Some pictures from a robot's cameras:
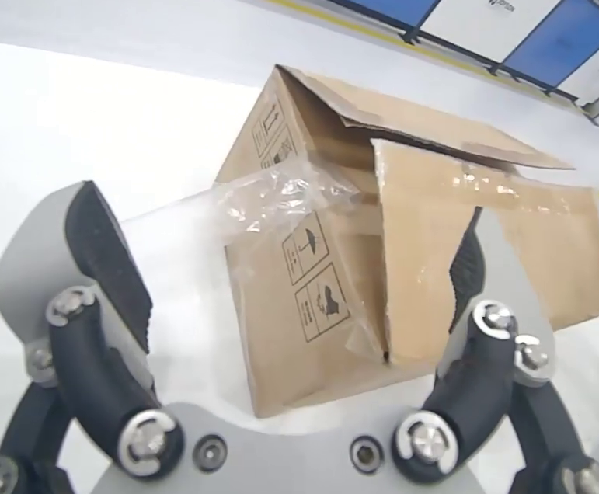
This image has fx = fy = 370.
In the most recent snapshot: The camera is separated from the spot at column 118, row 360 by 7.9 cm.
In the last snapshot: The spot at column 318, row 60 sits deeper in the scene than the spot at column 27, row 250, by 198.2 cm.
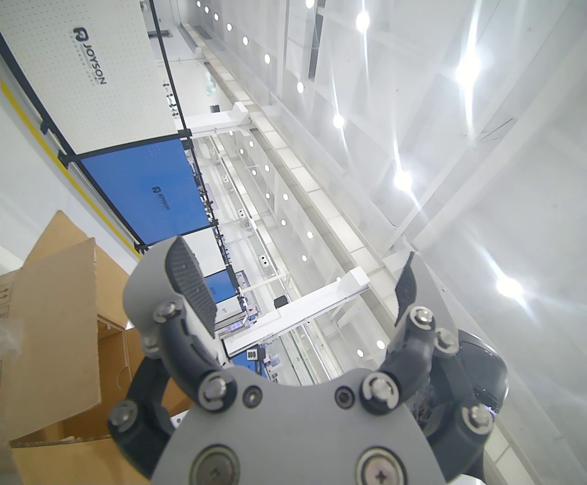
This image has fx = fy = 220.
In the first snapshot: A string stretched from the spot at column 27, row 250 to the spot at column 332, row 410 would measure 31.6 cm.
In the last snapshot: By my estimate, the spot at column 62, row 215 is 35.8 cm from the camera.
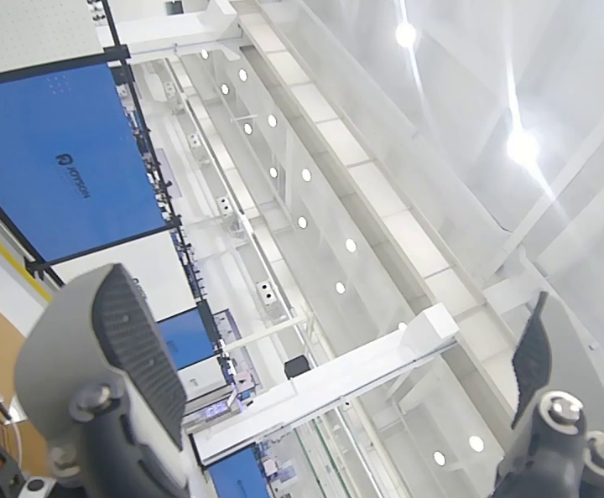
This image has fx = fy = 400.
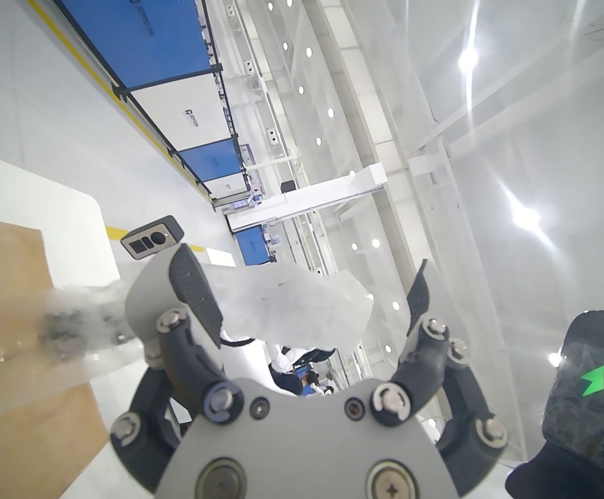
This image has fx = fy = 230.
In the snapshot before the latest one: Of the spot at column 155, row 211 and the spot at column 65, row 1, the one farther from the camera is the spot at column 155, row 211.
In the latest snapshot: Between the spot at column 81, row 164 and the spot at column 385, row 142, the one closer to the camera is the spot at column 81, row 164.
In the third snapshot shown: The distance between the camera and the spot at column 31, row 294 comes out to 294.3 cm.
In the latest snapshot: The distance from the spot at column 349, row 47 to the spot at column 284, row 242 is 547.4 cm.
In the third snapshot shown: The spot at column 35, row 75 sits 220.8 cm from the camera.
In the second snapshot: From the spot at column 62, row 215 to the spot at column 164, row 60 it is 219.7 cm.
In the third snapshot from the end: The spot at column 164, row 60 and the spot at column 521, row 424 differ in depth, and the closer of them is the spot at column 164, row 60.
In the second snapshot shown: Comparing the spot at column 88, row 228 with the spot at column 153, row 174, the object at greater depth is the spot at column 153, row 174.
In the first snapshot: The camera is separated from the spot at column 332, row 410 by 34.8 cm.
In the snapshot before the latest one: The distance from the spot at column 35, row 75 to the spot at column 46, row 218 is 101.3 cm.
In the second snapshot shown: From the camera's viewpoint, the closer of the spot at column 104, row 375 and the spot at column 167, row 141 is the spot at column 104, row 375.
